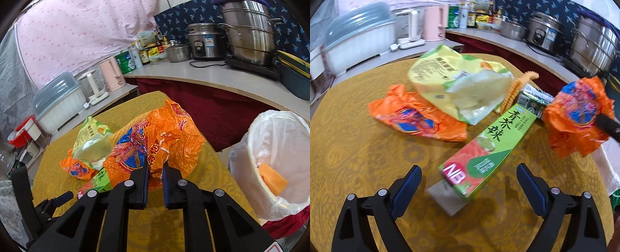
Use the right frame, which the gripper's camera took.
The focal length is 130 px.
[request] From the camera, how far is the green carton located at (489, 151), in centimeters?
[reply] around 12.8 cm
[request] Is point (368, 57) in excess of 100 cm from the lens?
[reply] no
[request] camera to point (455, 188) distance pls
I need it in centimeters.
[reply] around 10.4 cm
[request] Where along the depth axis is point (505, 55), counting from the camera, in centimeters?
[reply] around 53.0 cm
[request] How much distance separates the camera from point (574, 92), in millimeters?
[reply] around 112 mm
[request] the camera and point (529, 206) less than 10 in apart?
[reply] yes
